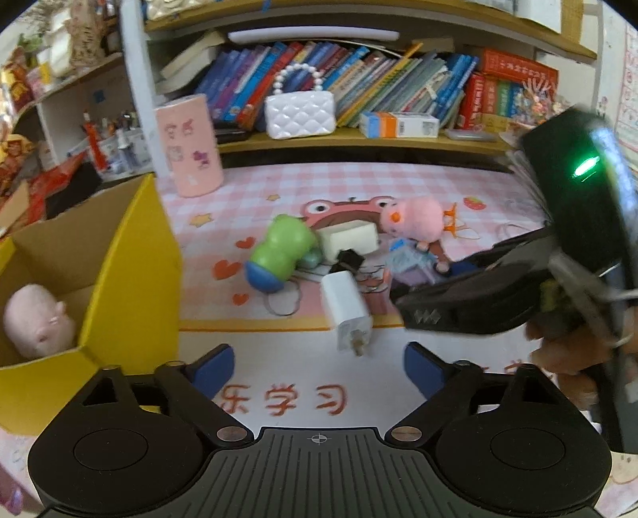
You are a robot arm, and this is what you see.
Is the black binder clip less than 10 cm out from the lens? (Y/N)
N
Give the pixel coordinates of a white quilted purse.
(299, 114)
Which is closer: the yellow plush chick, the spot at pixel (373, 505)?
no yellow plush chick in this image
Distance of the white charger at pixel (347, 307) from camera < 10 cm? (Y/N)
N
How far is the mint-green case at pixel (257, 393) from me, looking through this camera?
not visible
